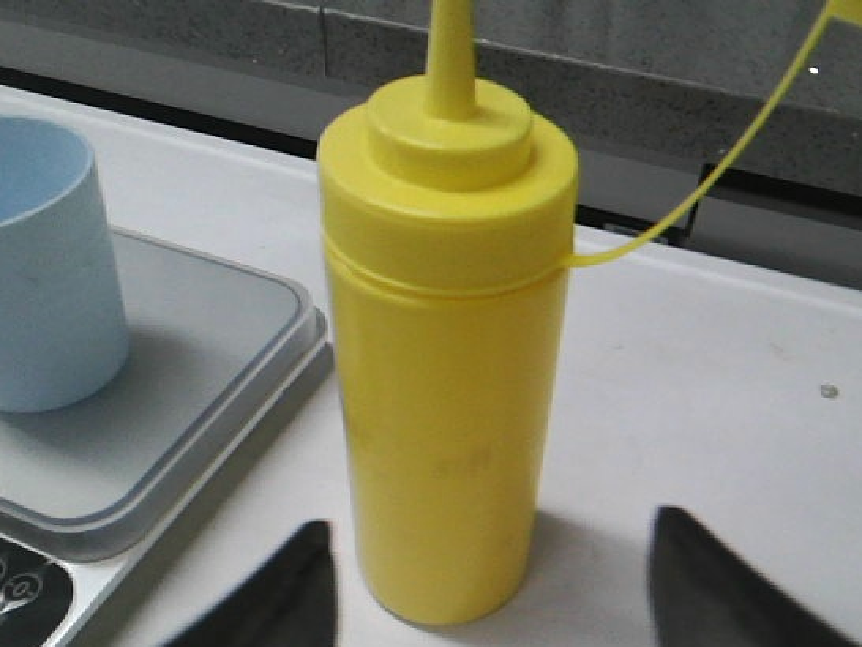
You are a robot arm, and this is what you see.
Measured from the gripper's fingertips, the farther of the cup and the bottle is the cup.
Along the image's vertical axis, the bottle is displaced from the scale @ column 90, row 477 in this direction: up.
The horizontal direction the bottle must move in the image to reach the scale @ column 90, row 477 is left.
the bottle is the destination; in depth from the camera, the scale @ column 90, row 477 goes closer
